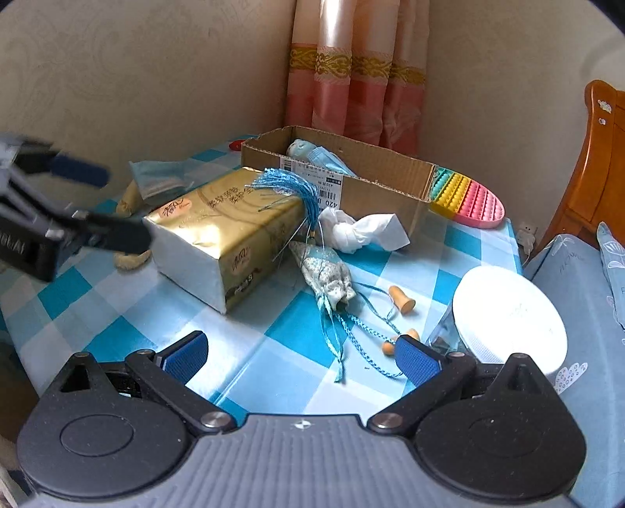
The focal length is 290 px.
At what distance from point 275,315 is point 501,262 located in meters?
0.298

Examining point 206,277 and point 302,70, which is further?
point 302,70

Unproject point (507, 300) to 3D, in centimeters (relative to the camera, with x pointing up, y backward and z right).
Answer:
(-2.2, -16.2, 13.8)

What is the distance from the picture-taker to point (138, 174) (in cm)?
29.4

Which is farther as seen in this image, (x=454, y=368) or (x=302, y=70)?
(x=302, y=70)

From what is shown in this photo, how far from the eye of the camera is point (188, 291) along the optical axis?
232 millimetres

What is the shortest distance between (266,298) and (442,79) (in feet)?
3.483

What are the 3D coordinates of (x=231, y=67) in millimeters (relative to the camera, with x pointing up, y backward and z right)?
(385, -447, -141)

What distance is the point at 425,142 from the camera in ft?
3.249

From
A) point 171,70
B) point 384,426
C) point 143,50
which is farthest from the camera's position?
point 171,70

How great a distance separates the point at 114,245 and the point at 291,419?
0.391ft

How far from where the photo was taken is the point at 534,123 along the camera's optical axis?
0.711m

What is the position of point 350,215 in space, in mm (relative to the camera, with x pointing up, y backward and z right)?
(57, -307, 50)

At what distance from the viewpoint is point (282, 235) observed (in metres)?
0.245

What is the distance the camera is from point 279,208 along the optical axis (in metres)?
0.235

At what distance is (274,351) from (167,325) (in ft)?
0.287

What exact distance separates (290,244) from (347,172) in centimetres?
15.6

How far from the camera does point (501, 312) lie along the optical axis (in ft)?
0.505

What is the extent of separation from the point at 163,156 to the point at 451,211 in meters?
0.463

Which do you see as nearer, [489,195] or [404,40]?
[489,195]

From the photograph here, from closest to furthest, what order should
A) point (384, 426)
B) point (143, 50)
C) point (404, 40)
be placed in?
point (384, 426), point (143, 50), point (404, 40)

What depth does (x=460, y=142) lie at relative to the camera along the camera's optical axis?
91.9 centimetres

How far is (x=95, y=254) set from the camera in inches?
10.20
